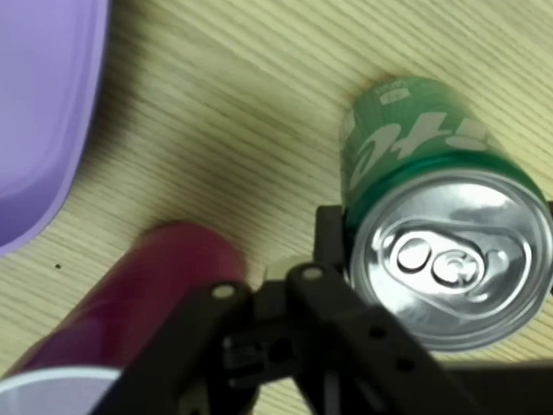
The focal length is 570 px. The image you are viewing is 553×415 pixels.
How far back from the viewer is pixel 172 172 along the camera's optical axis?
0.842 ft

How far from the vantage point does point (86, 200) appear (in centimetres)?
26.5

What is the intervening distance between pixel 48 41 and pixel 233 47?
0.072 m

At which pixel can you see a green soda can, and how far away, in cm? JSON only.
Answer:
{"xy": [415, 127], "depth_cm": 16.6}

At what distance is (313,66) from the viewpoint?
0.762ft

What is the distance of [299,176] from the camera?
0.254 meters

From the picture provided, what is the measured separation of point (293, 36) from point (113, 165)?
0.319 feet

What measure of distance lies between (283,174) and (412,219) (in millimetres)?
116

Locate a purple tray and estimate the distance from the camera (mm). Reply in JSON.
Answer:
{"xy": [26, 81], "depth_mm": 240}

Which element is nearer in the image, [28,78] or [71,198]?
[28,78]

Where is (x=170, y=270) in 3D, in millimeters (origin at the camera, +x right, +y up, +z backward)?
(-39, -23, -220)

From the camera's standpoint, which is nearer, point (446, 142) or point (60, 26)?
point (446, 142)

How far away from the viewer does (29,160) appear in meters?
0.255

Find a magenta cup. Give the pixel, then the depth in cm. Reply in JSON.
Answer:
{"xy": [170, 274], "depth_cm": 21.7}

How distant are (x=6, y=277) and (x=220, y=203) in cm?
10.9

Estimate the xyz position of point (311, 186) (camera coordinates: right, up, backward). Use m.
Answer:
(0.016, 0.009, -0.256)

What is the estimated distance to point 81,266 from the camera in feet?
0.918

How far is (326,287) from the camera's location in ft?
0.381

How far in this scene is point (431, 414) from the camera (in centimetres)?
7.4

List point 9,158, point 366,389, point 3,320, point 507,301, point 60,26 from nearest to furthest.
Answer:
point 366,389 → point 507,301 → point 60,26 → point 9,158 → point 3,320
